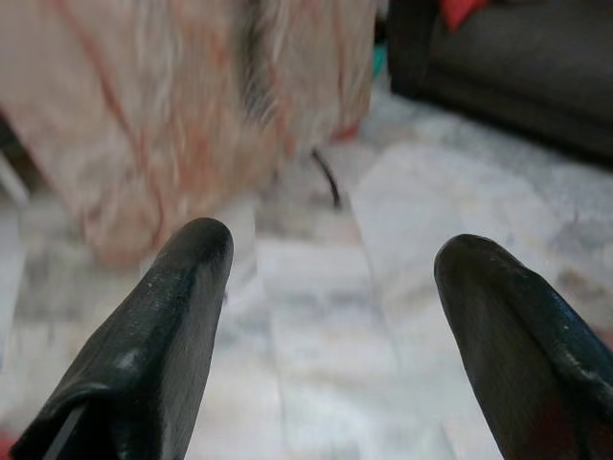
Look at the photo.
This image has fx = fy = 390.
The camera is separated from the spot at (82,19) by 539 mm.
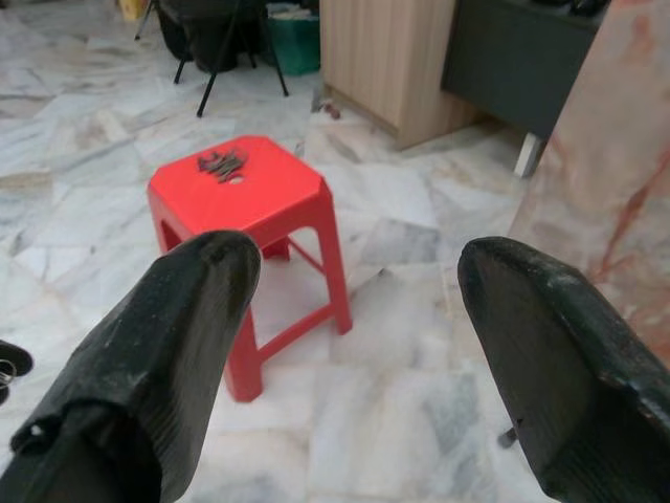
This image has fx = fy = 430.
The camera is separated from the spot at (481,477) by 800 mm.
